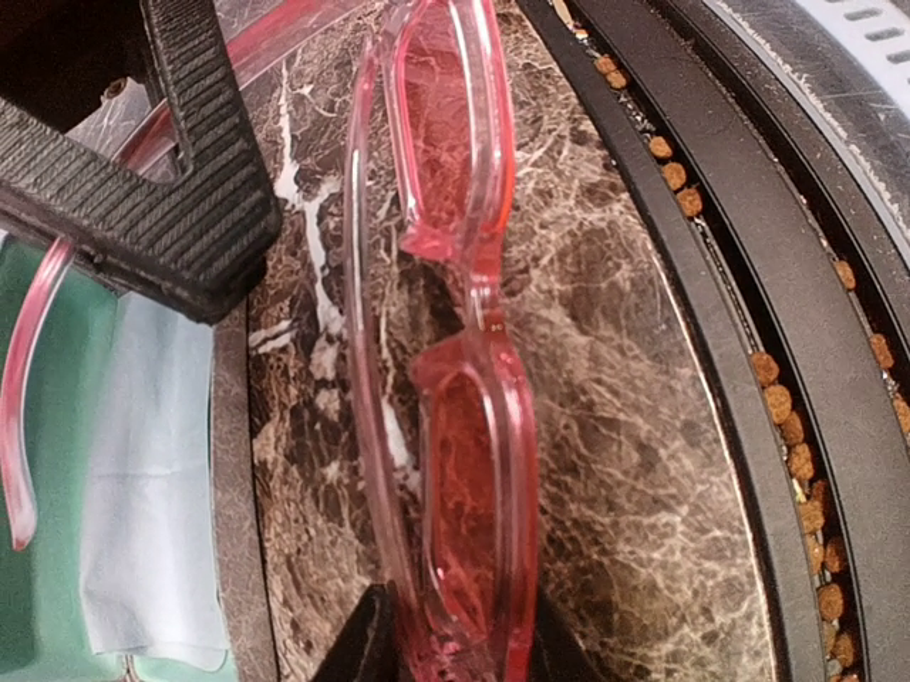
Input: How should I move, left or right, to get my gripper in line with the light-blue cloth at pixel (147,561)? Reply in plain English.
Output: With respect to the fingers, the light-blue cloth at pixel (147,561) is located on the left.
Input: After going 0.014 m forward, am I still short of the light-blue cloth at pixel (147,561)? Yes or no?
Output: yes
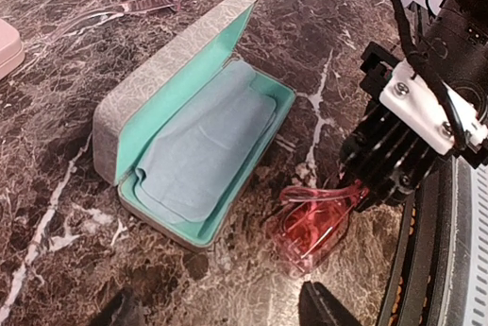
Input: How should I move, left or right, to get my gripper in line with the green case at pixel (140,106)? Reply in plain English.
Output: With respect to the fingers, the green case at pixel (140,106) is located on the left.
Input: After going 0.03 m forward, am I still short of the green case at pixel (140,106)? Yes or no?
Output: yes
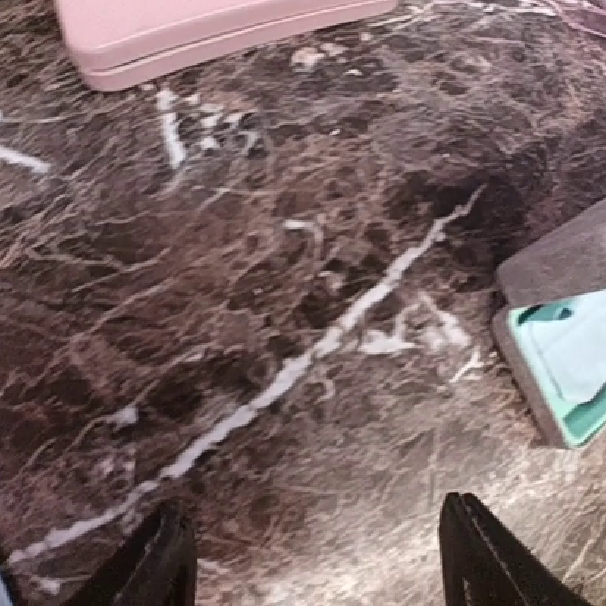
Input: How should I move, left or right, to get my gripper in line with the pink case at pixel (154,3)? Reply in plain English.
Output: With respect to the fingers, the pink case at pixel (154,3) is located on the left.
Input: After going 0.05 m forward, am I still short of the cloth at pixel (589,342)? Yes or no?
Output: yes
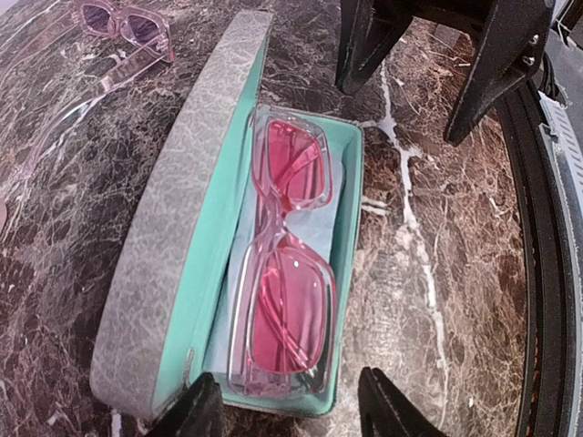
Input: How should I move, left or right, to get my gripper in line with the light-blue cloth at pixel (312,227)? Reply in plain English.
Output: With respect to the fingers, the light-blue cloth at pixel (312,227) is located on the right.
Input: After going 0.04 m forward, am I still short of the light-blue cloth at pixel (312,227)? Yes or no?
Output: yes
